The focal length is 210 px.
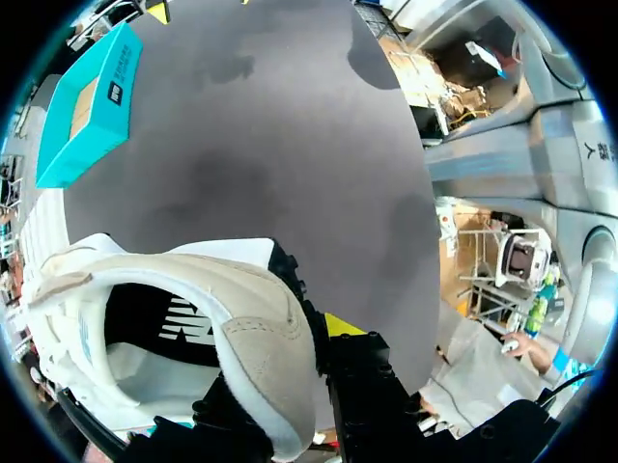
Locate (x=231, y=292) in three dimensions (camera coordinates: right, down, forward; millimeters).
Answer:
(-29, 21, 71)

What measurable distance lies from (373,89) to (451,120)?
1.537m

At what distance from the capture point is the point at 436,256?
0.434m

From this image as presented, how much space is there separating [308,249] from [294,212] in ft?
0.235

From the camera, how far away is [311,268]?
1.253 feet

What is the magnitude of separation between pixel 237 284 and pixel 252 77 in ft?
1.390

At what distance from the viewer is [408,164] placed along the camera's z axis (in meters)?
0.389

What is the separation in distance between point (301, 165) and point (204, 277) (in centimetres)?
31.7

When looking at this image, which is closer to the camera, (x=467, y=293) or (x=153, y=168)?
(x=153, y=168)

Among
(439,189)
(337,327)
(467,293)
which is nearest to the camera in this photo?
(337,327)

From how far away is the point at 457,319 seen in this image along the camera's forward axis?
2.120 ft

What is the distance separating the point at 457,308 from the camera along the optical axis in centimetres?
147.6

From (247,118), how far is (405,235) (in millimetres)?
401

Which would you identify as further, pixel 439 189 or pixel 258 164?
pixel 439 189

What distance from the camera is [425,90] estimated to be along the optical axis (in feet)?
3.792

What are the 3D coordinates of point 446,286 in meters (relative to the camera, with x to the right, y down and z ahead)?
(1.178, 0.429, 1.398)

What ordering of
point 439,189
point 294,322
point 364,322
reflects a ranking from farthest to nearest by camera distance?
1. point 439,189
2. point 364,322
3. point 294,322

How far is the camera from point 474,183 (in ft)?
1.663

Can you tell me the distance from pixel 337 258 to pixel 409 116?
14.67 inches

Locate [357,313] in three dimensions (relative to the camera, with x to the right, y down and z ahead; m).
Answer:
(0.110, 0.169, 0.414)

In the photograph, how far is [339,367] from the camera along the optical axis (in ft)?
0.224

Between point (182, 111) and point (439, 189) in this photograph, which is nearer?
point (182, 111)

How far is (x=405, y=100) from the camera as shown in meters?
0.368
